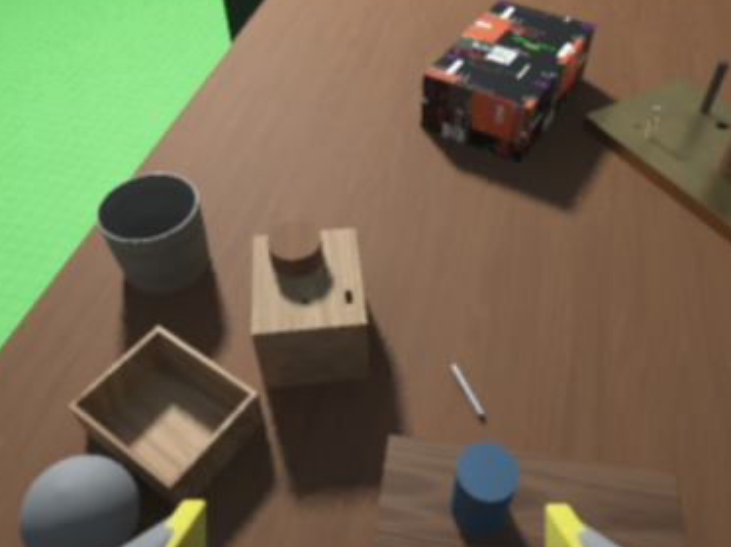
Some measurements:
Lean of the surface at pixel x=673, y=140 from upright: 90°
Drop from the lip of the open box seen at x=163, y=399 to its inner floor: 3.0 centimetres
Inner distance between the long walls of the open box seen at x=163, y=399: 6.3 centimetres
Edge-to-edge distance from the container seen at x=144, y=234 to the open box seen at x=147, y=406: 5.2 centimetres
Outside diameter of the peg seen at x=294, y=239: 3.4 centimetres
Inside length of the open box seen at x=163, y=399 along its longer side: 7.9 centimetres
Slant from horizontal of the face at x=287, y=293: 0°
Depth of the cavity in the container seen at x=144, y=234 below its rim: 5.5 centimetres
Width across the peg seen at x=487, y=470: 2.6 centimetres
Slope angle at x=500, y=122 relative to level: 90°
